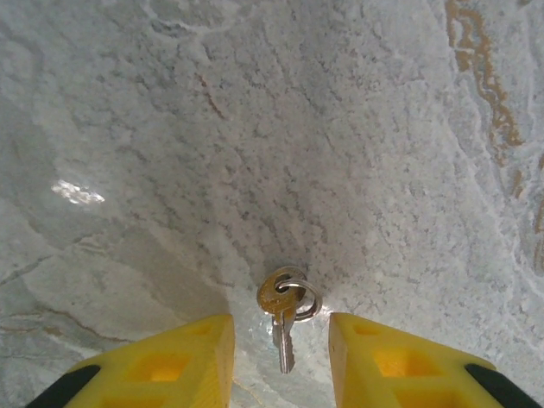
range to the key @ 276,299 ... 9.5 centimeters
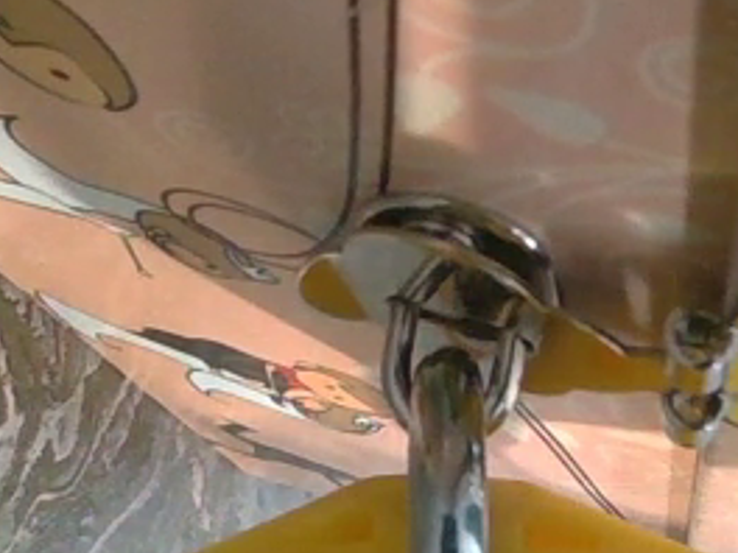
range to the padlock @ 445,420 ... 6.7 centimeters
